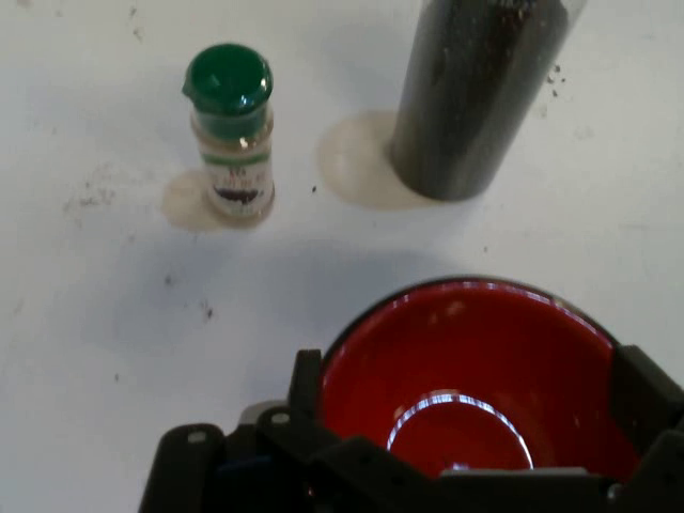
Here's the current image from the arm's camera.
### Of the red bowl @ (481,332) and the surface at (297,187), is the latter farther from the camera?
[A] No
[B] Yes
[B] Yes

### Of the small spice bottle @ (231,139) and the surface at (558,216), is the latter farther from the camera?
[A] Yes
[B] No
[A] Yes

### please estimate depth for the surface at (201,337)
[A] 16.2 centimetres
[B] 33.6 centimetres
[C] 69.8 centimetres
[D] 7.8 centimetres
[B] 33.6 centimetres

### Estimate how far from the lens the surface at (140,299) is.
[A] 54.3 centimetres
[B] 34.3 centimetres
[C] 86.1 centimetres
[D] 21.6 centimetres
[B] 34.3 centimetres

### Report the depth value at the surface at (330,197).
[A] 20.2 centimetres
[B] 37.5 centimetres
[B] 37.5 centimetres

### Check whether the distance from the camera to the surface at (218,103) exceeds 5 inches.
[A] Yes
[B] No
[A] Yes

